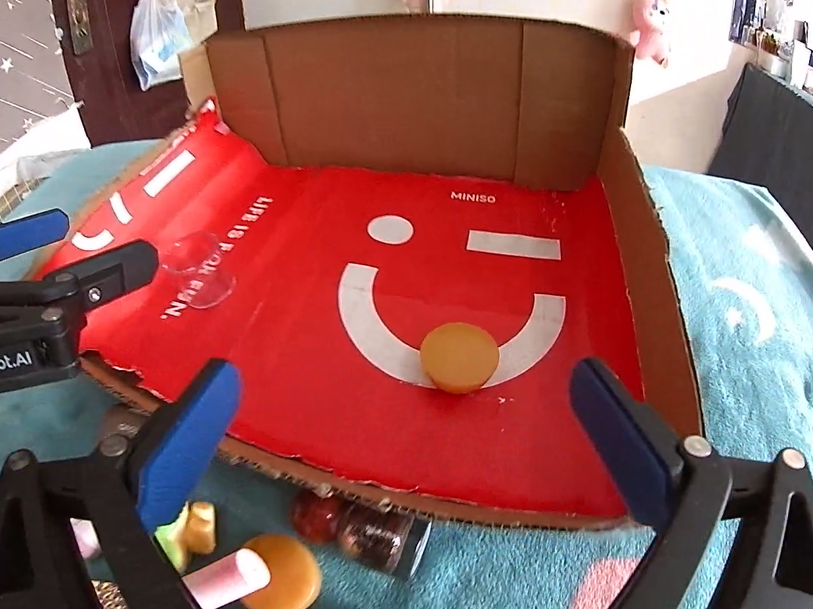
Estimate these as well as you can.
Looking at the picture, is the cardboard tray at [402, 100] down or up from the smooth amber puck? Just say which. up
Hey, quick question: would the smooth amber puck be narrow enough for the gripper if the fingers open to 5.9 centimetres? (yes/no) yes
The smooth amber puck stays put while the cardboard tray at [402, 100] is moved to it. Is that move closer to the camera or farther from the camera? closer
